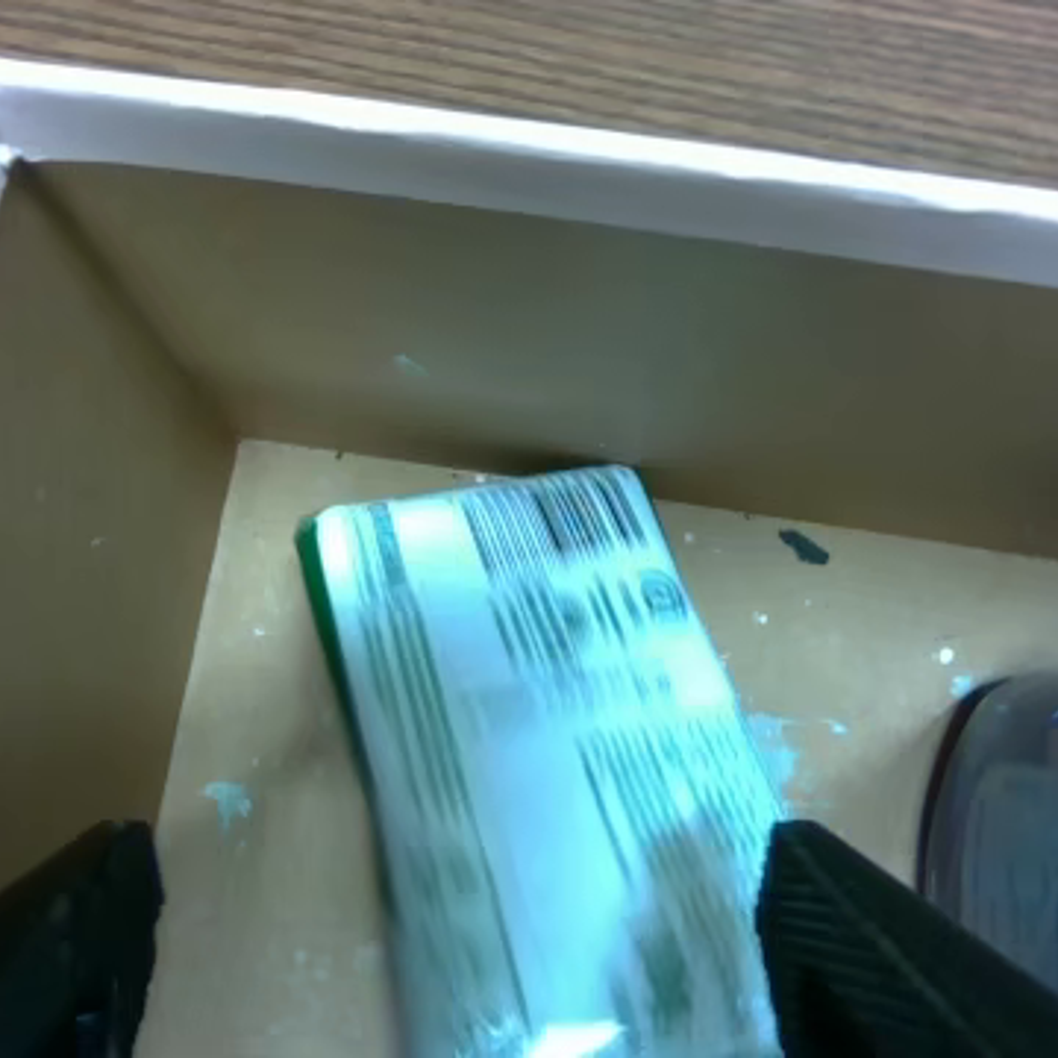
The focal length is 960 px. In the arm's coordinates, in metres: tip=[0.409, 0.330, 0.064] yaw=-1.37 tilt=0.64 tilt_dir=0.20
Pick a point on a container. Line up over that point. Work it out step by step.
Container: at (239, 307)
Going straight down, the gripper lands at: (444, 835)
Error right in the picture ≈ -0.026 m
Error up in the picture ≈ 0.067 m
Picture right, in the arm's axes = (cos(yaw), sin(yaw)) = (cos(-1.37), sin(-1.37)) = (0.199, -0.980)
Picture up, in the arm's axes = (-sin(yaw), cos(yaw)) = (0.980, 0.199)
Move = error right × picture right + error up × picture up = -0.026 × (0.199, -0.980) + 0.067 × (0.980, 0.199) = (0.060, 0.039) m
New position = tip + move = (0.409, 0.330) + (0.060, 0.039) = (0.469, 0.369) m
Length of the move = √(0.060² + 0.039²) = 0.072 m
Lined up before moving (within 0.02 m)? 0.072 ≥ 0.02, so no
